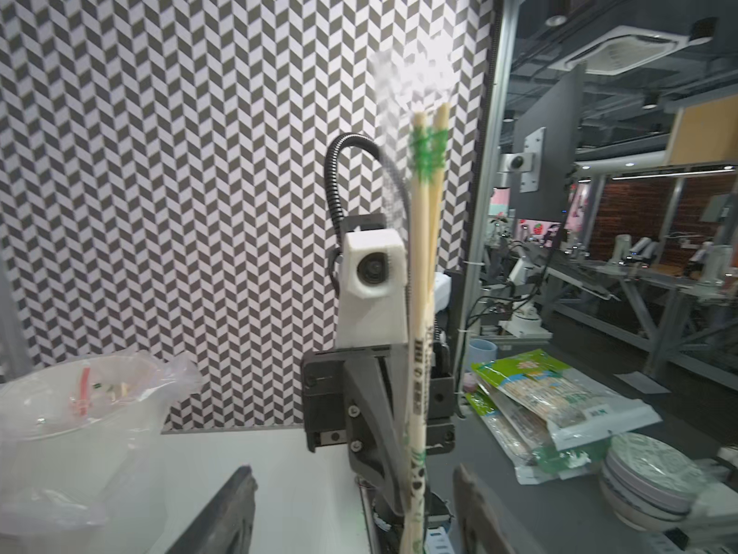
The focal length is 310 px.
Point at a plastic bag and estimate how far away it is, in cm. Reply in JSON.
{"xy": [49, 458], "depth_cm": 33.1}
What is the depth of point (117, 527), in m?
0.391
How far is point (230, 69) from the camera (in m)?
0.561
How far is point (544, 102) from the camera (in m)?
0.620
